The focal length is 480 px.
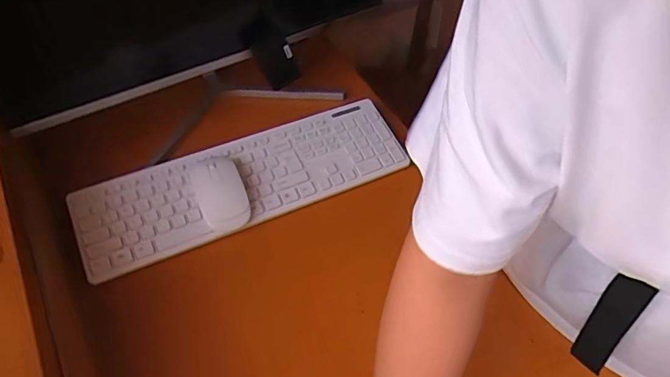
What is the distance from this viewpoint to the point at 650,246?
0.255 metres

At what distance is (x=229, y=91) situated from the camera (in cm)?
74.7

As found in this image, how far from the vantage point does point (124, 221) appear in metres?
0.591

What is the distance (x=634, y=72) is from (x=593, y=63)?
0.054 ft

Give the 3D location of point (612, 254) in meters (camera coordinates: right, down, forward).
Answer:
(0.167, 0.040, 0.279)

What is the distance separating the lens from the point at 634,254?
0.267m

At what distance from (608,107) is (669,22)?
40mm

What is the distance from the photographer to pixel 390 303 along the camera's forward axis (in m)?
0.358

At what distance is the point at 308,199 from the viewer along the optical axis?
63.3 centimetres

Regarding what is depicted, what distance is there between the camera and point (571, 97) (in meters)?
0.208

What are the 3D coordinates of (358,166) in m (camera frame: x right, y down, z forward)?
(0.033, -0.030, 0.663)

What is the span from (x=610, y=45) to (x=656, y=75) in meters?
0.024

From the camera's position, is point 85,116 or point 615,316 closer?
point 615,316

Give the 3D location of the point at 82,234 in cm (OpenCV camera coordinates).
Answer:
(-30.0, 5.6, 57.7)

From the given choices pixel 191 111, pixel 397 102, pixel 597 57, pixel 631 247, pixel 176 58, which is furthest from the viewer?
pixel 397 102

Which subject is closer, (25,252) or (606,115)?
(606,115)

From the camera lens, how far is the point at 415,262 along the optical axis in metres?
0.351

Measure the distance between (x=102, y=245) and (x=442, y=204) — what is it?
0.444 metres

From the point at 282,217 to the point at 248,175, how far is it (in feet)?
0.242

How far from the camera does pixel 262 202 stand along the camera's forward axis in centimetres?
62.1

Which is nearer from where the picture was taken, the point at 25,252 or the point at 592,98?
the point at 592,98

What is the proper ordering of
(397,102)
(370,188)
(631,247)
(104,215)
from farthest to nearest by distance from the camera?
(397,102) → (370,188) → (104,215) → (631,247)

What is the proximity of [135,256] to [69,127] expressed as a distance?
0.185 metres
